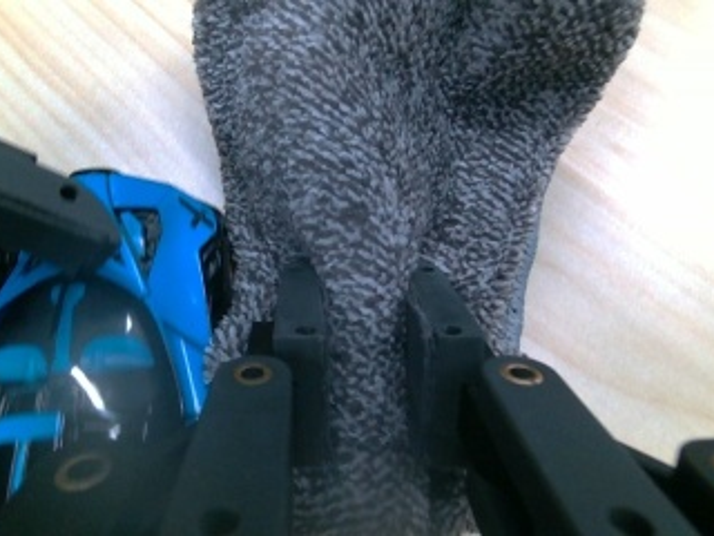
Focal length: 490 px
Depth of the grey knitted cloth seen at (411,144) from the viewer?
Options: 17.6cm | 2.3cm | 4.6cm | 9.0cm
9.0cm
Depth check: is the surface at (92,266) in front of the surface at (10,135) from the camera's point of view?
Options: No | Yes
Yes
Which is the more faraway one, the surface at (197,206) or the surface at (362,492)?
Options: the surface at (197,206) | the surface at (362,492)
the surface at (197,206)
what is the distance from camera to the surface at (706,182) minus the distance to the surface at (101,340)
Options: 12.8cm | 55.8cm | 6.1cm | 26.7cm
6.1cm
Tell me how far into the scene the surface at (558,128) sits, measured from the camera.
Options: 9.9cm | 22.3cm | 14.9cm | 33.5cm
9.9cm
